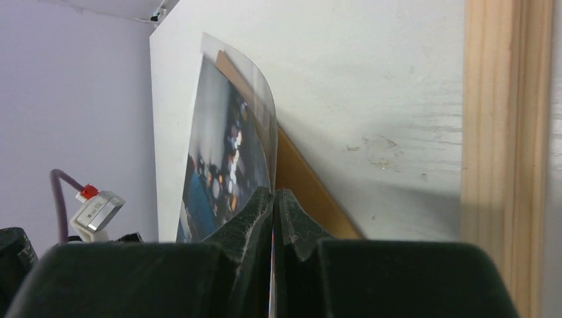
Prompt: Along the tool's pointing axis, how far past the tip is the backing board @ 305,186? Reply in plain English.
Response: Approximately 0.036 m.

